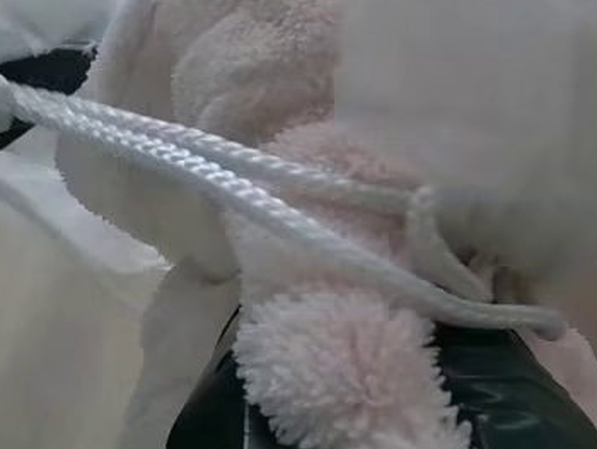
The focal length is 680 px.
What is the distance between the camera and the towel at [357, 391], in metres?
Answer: ~0.058 m
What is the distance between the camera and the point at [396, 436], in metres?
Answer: ~0.057 m
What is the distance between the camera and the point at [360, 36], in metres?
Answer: ~0.077 m
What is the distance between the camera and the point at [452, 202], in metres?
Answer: ~0.070 m
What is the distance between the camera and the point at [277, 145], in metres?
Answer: ~0.073 m
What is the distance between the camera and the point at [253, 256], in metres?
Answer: ~0.066 m
